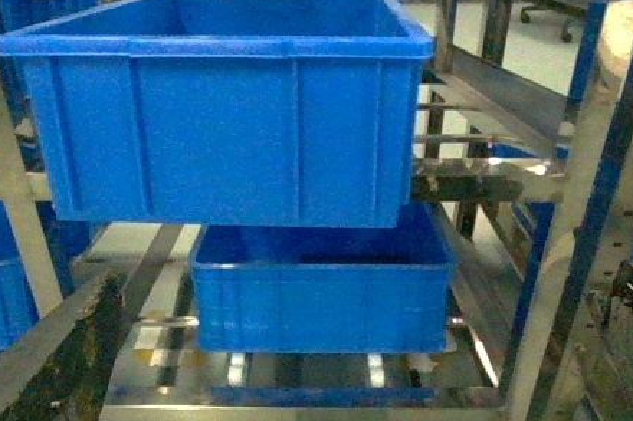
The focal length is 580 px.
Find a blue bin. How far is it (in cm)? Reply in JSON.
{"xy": [256, 147], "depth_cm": 48.7}
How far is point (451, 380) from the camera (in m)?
1.229
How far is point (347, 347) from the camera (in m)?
0.965
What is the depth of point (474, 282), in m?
1.184
